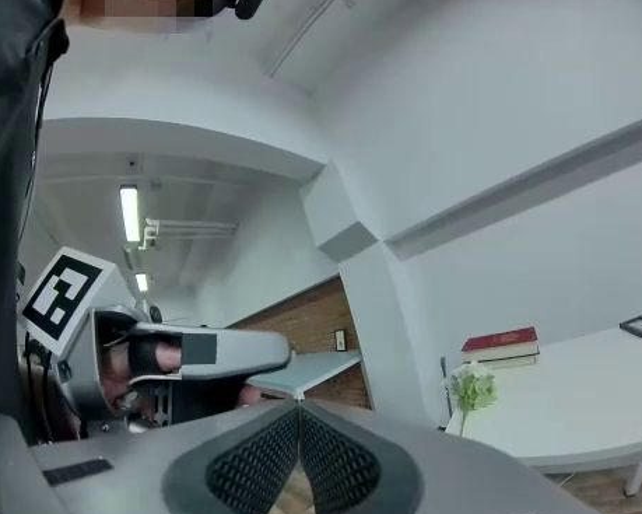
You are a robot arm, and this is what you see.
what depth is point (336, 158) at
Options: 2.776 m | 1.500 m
1.500 m
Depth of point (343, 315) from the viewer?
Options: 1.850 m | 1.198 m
1.850 m
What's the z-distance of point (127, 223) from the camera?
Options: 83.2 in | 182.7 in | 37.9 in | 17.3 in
83.2 in
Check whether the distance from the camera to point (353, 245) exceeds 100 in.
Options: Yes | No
No
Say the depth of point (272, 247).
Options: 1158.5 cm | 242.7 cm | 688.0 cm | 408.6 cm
242.7 cm
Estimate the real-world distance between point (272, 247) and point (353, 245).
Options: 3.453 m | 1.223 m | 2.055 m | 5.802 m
1.223 m
